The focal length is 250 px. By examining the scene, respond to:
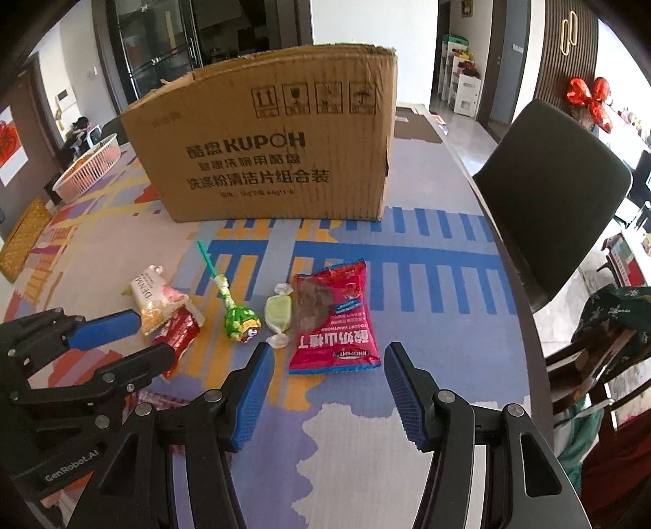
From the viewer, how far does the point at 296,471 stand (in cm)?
11.8

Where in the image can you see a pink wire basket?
(88,167)

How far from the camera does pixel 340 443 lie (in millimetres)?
128

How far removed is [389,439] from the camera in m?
0.13

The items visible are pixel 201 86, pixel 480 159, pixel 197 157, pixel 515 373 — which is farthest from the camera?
pixel 480 159

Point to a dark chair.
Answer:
[558,199]

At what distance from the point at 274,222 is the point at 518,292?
0.24 metres

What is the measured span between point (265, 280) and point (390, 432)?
0.475ft

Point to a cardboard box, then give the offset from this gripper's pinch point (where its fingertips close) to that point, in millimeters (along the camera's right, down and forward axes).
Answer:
[269, 147], offset (-46, -136, 36)

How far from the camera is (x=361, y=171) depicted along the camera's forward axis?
179 millimetres

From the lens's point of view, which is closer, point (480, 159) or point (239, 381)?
point (239, 381)

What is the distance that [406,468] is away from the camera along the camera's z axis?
11.5 cm

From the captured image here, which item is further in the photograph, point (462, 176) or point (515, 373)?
point (462, 176)

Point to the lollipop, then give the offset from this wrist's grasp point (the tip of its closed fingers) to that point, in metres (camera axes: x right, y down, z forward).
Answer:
(240,319), offset (-0.059, -0.011, 0.026)

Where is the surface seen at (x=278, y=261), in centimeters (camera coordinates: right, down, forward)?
(-4.2, -1.5, 20.8)

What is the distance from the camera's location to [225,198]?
0.21m

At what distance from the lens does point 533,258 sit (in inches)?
17.76

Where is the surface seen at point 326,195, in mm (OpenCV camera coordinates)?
(-2, -72, 204)

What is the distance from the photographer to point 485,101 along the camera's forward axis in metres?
2.10

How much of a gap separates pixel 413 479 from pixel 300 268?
0.18m

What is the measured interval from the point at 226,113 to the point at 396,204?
0.18 meters

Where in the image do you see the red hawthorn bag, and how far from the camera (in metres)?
[333,318], 0.159 metres
